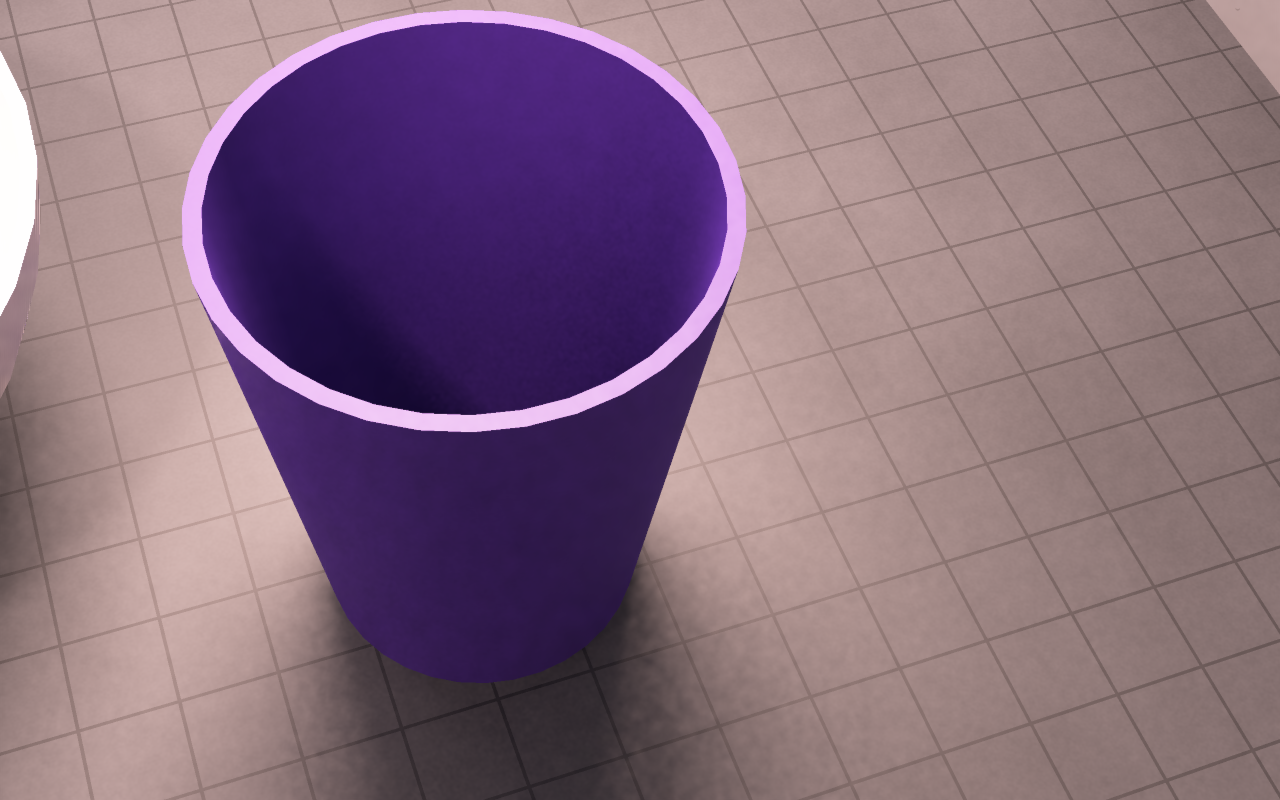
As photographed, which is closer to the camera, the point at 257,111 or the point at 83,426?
the point at 257,111

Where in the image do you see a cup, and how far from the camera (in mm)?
[468,292], 360 mm

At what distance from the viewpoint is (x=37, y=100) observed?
0.44 m

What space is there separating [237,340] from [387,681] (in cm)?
10.5

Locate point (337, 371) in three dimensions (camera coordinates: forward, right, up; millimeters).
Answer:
(354, -58, 5)

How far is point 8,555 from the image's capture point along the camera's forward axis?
36.8 cm

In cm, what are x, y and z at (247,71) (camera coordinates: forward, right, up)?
(45.1, -9.6, 8.0)

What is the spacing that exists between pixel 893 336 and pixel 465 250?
10.9 cm

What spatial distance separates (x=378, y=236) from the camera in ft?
1.12

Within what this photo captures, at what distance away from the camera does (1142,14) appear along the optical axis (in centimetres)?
47.8

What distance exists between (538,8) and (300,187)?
16.4cm

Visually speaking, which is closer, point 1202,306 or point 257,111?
point 257,111

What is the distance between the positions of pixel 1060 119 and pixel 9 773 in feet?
0.93

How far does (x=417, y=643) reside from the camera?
0.34 meters

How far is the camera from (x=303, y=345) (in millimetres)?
339

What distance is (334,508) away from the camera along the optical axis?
0.990ft

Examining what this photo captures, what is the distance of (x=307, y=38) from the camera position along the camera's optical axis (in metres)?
0.46

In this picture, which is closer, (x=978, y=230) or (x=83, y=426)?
(x=83, y=426)
